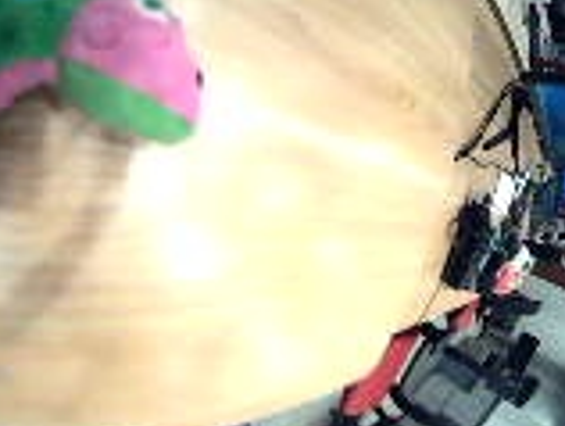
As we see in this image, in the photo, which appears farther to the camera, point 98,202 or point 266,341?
point 266,341

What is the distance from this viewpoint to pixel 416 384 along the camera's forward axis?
369.9cm

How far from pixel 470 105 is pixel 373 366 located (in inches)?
19.99

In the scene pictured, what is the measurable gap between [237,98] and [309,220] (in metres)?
0.116

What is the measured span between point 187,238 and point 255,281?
7.1 centimetres

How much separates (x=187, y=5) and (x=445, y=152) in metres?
0.344

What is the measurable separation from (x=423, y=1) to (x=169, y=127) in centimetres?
31.9

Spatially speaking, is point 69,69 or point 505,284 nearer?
point 69,69

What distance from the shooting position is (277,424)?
5.562 feet

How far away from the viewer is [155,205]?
157 mm

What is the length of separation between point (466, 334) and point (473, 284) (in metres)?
4.796

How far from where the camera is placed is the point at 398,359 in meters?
1.188

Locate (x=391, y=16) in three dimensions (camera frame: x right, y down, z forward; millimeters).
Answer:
(108, -190, 214)

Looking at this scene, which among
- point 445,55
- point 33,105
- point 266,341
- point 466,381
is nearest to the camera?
point 33,105

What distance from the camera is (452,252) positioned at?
0.547 metres

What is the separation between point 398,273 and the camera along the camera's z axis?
1.139ft

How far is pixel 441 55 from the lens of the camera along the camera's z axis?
27.3 cm

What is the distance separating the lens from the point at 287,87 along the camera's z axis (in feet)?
0.597

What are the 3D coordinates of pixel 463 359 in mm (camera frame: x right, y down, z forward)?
(908, 723, 1079)

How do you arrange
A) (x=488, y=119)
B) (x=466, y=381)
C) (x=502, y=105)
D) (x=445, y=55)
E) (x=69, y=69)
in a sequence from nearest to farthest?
(x=69, y=69) < (x=445, y=55) < (x=488, y=119) < (x=502, y=105) < (x=466, y=381)

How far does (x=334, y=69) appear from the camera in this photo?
0.198 m

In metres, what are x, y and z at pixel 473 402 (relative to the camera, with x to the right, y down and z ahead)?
(3.074, 2.972, 3.086)

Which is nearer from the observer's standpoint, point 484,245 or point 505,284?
point 484,245
